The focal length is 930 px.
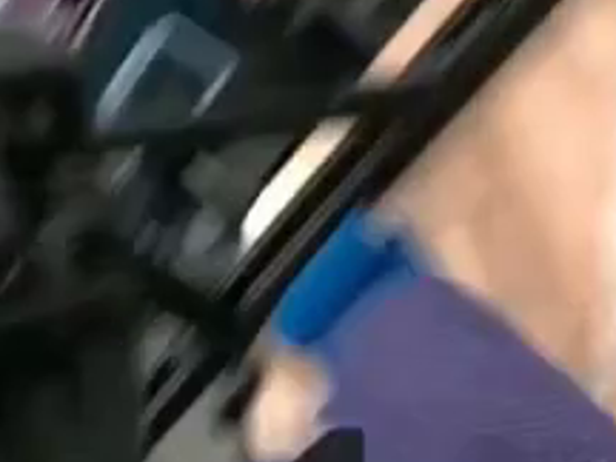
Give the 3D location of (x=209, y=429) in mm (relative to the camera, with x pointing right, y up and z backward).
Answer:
(-70, -144, -666)

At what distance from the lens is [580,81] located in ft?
1.61

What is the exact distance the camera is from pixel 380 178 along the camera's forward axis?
62.1cm

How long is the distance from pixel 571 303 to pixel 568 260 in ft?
0.09

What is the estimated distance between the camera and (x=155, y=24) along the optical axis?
2.45m

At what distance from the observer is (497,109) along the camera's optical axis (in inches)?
21.68

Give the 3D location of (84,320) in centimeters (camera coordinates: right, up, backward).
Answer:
(-5.2, -2.1, -21.9)

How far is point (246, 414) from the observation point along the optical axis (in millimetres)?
626

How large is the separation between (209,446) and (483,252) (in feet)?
0.89

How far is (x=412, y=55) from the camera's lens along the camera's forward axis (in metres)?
0.65

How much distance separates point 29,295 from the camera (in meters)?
0.22

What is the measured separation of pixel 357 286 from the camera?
554 mm

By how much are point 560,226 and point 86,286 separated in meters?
0.28

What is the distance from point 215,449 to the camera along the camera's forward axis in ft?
2.09

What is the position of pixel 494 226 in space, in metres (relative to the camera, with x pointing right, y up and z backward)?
(0.100, 0.002, -0.487)

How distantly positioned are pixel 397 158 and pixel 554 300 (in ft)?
0.73
